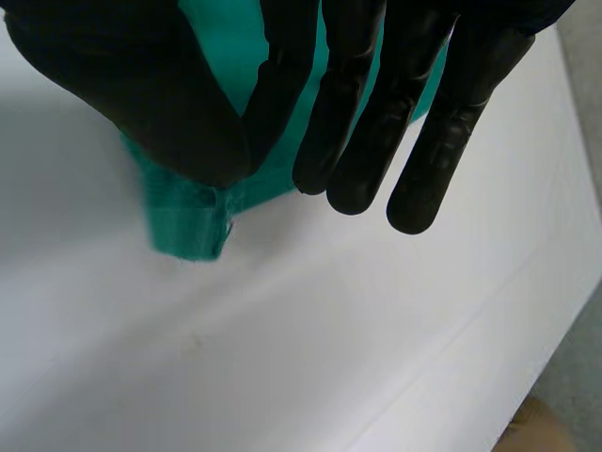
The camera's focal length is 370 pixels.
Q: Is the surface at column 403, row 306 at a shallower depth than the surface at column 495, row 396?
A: Yep.
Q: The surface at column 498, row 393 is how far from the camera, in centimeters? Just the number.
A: 35
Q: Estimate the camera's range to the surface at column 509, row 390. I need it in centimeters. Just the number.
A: 37
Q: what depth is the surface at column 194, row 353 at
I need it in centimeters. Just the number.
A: 18
